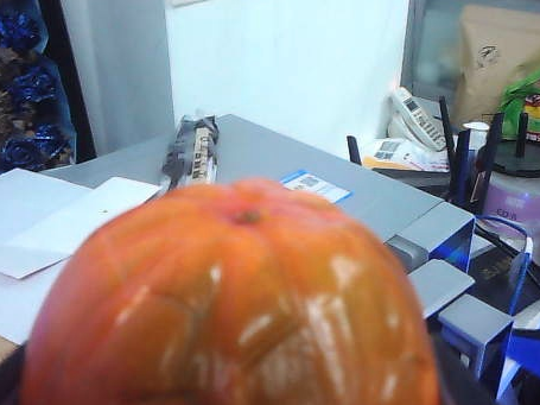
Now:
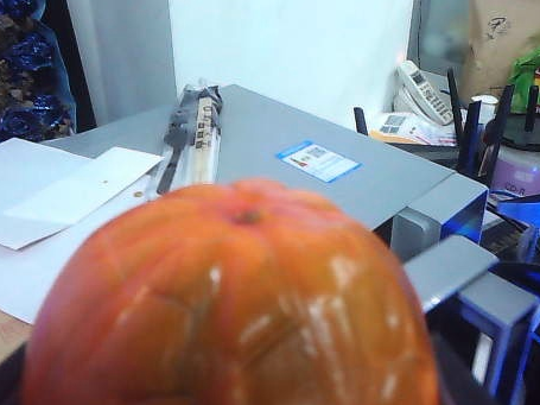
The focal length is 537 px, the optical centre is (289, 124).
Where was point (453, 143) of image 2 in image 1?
[446, 168]
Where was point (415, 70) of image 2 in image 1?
[409, 97]
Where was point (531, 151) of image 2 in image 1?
[521, 177]
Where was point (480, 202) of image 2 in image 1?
[467, 230]
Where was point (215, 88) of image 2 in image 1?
[212, 118]
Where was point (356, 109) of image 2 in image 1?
[349, 138]
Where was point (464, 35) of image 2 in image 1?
[456, 63]
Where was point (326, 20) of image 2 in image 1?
[321, 50]
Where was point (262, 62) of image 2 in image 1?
[258, 91]
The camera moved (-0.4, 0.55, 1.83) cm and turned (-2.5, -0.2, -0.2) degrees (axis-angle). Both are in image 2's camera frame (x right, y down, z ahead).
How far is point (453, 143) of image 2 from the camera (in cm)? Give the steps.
In image 1: (446, 168)
Lens distortion: small
Corrected for the turn = (446, 168) rotated by (2.5, 0.2, 0.2) degrees = (448, 145)
Parallax in x = 448 - 453 = -5 px, too small to triangulate
Depth by eye ~ 100.7 cm
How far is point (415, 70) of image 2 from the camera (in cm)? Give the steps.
In image 1: (409, 97)
Lens distortion: small
Corrected for the turn = (409, 97) rotated by (2.5, 0.2, 0.2) degrees = (411, 74)
Parallax in x = 411 - 415 = -4 px, too small to triangulate
Depth by eye ~ 112.7 cm
